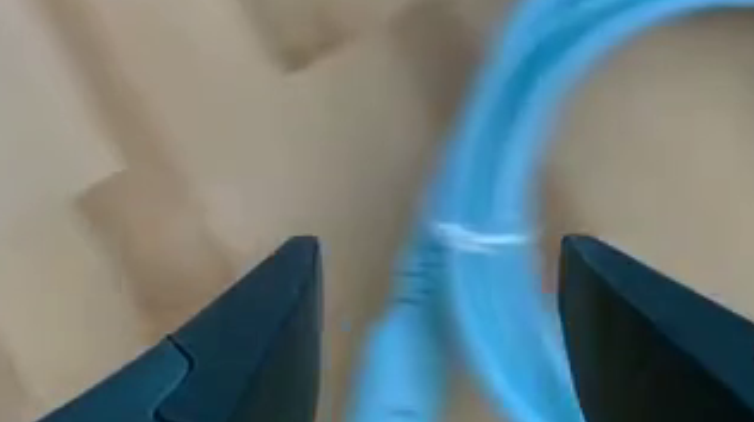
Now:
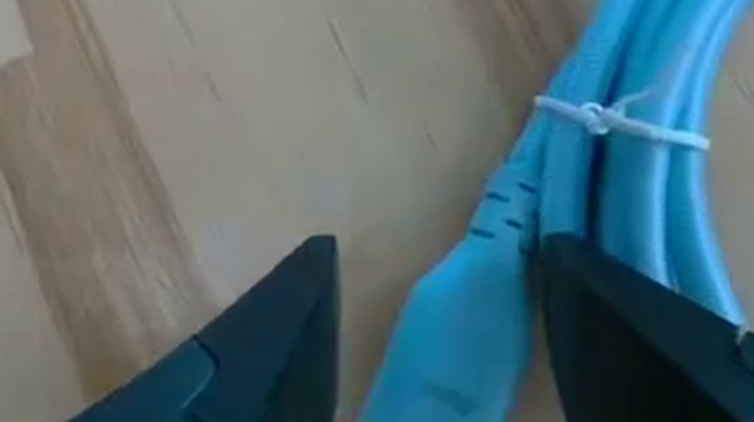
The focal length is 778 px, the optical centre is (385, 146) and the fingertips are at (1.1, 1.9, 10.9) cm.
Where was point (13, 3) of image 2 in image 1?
[108, 132]
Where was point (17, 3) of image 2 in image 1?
[112, 132]
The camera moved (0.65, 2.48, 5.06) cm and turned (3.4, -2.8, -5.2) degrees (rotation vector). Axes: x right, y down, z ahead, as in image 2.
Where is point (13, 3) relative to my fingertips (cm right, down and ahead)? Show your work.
Same point in image 1: (108, 132)
Lens distortion: small
With the camera's turn undone = (108, 132) rotated by (-3.4, 2.8, 5.2) degrees = (150, 155)
Disparity in y = 155 − 3 = 152 px
Pixels from centre = 155 − 146 = 9 px
Depth = (focal length × move down − pixels from centre × move ahead) ÷ disparity = (778 × 2.48 − 9 × 5.06) ÷ 152 = (1929.44 − 45.54) ÷ 152 = 1883.9 ÷ 152 = 12.4 cm
Right of the camera = (x − centre x) × depth ÷ focal length = (13 − 385) × 12.4 ÷ 778 = -5.9 cm
Down from the camera = (y − centre y) × depth ÷ focal length = (3 − 146) × 12.4 ÷ 778 = -2.3 cm
Offset = (right, down, depth) − fingertips = (-5.9, -2.3, 12.4) − (1.1, 1.9, 10.9) = (-7.0, -4.2, 1.5) cm
Between the fingers? no
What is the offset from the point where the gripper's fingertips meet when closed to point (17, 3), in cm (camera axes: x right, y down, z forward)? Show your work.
Same point in image 1: (112, 132)
Lens distortion: small
With the camera's turn undone = (112, 132) rotated by (-3.4, 2.8, 5.2) degrees = (154, 155)
Disparity in y = 155 − 3 = 152 px
Pixels from centre = 155 − 146 = 9 px
Depth = (focal length × move down − pixels from centre × move ahead) ÷ disparity = (778 × 2.48 − 9 × 5.06) ÷ 152 = (1929.44 − 45.54) ÷ 152 = 1883.9 ÷ 152 = 12.4 cm
Right of the camera = (x − centre x) × depth ÷ focal length = (17 − 385) × 12.4 ÷ 778 = -5.9 cm
Down from the camera = (y − centre y) × depth ÷ focal length = (3 − 146) × 12.4 ÷ 778 = -2.3 cm
Offset = (right, down, depth) − fingertips = (-5.9, -2.3, 12.4) − (1.1, 1.9, 10.9) = (-7.0, -4.2, 1.5) cm
Between the fingers? no
